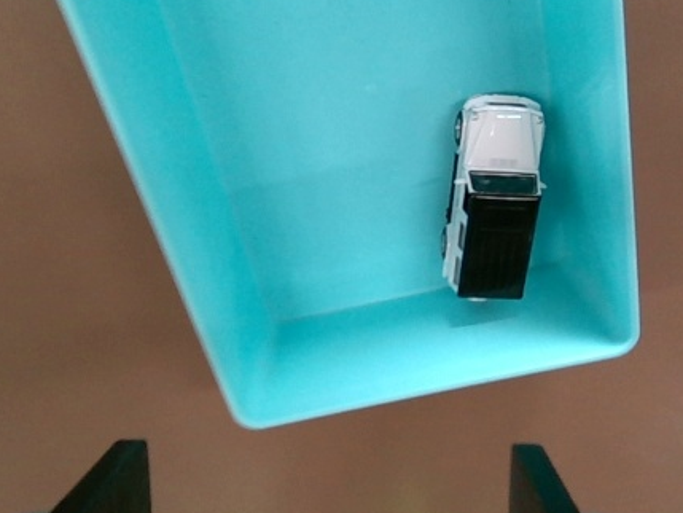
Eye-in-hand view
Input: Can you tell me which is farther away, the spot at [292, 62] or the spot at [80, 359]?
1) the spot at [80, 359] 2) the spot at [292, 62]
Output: 1)
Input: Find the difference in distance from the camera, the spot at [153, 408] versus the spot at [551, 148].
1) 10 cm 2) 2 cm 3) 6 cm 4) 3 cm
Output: 1)
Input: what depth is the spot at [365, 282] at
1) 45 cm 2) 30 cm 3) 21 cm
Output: 1)
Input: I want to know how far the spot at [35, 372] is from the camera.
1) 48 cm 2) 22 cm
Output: 1)
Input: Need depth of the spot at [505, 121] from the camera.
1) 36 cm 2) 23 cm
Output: 1)
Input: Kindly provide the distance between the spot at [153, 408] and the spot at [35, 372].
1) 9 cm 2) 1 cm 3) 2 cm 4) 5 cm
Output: 1)
